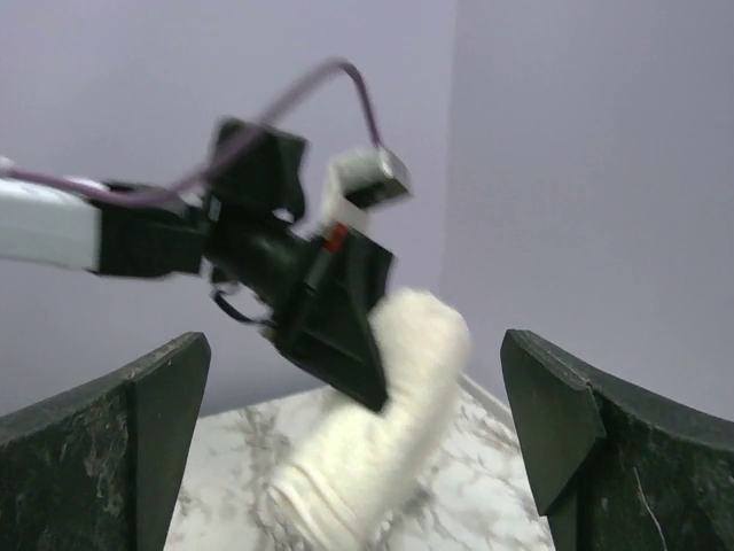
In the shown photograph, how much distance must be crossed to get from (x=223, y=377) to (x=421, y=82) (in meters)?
0.580

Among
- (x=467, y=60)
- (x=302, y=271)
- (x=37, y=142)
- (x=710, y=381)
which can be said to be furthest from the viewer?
(x=467, y=60)

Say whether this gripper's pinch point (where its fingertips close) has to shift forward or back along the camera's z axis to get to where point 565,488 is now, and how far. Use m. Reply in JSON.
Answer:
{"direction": "back", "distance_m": 0.048}

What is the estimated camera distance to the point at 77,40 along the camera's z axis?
0.588m

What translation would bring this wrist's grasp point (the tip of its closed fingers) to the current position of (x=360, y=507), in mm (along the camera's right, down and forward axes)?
(0, 111, 129)

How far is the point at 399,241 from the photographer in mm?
889

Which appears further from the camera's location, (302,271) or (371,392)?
(302,271)

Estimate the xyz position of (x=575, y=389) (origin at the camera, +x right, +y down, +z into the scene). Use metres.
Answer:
(0.041, 0.022, 0.096)

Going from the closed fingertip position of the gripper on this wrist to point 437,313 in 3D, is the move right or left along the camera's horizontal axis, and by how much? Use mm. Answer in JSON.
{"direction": "right", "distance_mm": 49}

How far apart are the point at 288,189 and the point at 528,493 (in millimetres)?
523

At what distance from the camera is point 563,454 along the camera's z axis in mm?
102

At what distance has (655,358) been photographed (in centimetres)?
57.1

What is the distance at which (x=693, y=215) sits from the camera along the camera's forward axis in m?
0.507

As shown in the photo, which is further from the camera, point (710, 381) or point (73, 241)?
point (710, 381)

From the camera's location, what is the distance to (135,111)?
0.640m

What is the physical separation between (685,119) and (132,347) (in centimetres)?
76.0

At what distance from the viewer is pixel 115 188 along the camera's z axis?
1.220 ft

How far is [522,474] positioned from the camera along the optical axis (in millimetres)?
672

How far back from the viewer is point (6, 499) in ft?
0.220

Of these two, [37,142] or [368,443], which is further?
[37,142]

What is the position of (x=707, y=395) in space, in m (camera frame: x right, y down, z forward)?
(0.366, 0.129, 0.520)

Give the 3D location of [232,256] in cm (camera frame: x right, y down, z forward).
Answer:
(-9.5, -1.3, 35.5)

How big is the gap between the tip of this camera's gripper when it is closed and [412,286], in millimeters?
793

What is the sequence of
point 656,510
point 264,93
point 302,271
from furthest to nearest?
point 264,93, point 302,271, point 656,510

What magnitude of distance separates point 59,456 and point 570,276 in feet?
2.217

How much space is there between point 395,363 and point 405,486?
0.245 ft

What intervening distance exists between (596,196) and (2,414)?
0.841m
